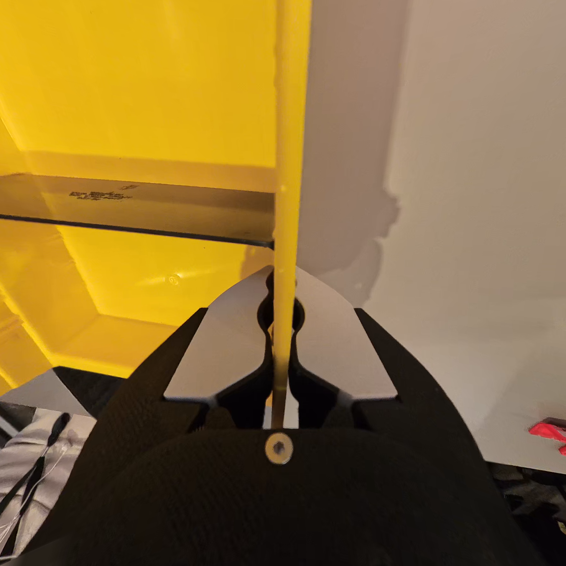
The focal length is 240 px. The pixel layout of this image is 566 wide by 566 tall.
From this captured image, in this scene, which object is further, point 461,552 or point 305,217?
point 305,217

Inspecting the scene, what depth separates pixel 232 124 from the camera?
0.135 metres

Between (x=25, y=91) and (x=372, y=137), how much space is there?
202 millimetres

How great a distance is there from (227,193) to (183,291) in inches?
3.61

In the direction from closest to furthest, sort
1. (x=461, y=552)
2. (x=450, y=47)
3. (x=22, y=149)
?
(x=461, y=552), (x=450, y=47), (x=22, y=149)

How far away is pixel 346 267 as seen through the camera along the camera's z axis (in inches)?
6.56

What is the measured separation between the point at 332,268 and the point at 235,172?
0.090m

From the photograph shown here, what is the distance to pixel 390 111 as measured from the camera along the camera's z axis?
0.384 feet

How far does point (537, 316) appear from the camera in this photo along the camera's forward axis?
0.527 feet

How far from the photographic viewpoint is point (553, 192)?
12.3 centimetres

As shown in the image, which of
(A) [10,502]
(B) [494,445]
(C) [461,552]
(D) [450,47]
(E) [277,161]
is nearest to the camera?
(C) [461,552]

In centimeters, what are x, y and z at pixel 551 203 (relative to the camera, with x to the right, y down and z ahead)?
(14.2, -4.2, 12.6)

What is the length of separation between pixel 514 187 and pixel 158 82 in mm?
200

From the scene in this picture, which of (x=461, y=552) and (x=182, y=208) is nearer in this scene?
(x=461, y=552)

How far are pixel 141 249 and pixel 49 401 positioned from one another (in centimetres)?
39.0

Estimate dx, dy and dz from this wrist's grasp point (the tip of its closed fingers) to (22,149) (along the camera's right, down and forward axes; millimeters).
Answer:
(-167, -79, 9)

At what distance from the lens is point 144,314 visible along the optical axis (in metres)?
0.211

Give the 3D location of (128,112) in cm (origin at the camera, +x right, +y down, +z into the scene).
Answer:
(-9.0, -10.0, 13.9)

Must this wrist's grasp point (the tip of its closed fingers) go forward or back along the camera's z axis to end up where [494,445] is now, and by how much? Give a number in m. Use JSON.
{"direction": "forward", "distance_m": 0.142}

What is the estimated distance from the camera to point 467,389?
20.9 centimetres

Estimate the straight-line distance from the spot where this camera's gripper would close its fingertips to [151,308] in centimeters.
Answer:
13.1

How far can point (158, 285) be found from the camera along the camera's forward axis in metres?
0.194

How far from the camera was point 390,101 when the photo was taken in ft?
0.378

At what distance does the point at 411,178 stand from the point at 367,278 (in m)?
0.067

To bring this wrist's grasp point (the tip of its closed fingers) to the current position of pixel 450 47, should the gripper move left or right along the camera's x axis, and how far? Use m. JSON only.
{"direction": "right", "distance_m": 0.073}

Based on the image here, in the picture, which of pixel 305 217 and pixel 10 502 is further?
pixel 10 502

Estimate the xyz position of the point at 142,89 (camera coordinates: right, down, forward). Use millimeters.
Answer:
(-79, -108, 133)
